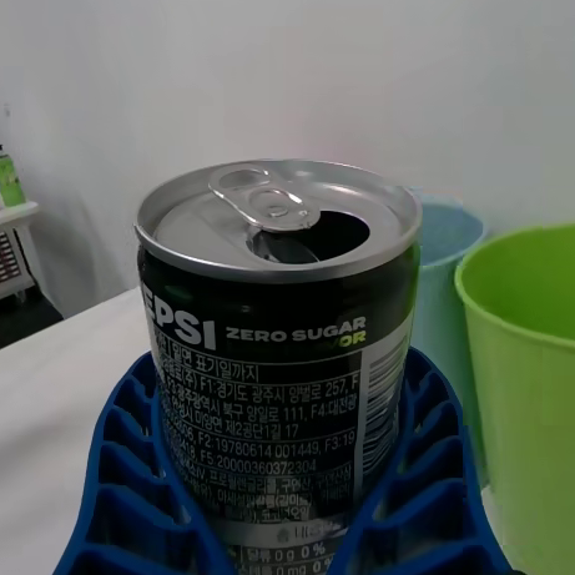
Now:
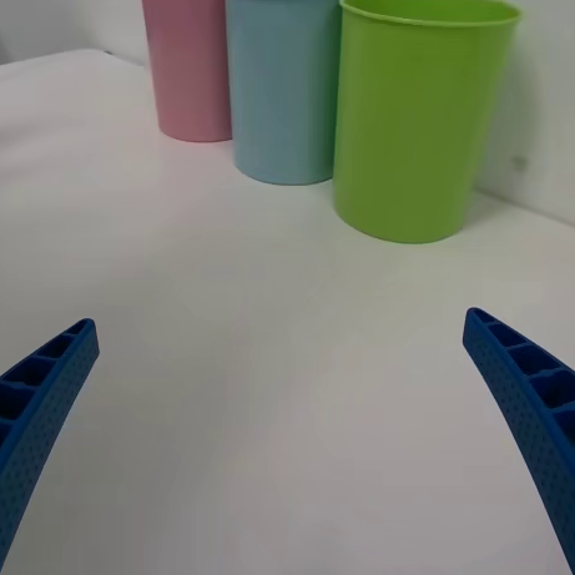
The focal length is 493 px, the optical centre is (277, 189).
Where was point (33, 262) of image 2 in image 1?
out of view
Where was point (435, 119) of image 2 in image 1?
out of view
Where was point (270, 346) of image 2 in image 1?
out of view
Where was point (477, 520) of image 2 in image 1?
out of view
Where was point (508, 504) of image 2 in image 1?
out of view
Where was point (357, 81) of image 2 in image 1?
[509, 409]
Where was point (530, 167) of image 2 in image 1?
out of view
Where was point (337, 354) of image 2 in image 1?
out of view
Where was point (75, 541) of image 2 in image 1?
out of view
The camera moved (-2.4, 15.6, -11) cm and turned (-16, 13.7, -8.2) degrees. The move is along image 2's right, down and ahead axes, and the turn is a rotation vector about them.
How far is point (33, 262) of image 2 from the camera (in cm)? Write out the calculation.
Match in image 1: out of view, so can't triangulate
Depth ≈ 46.7 cm
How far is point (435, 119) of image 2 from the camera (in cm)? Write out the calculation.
Match in image 1: out of view, so can't triangulate
Depth ≈ 43.3 cm
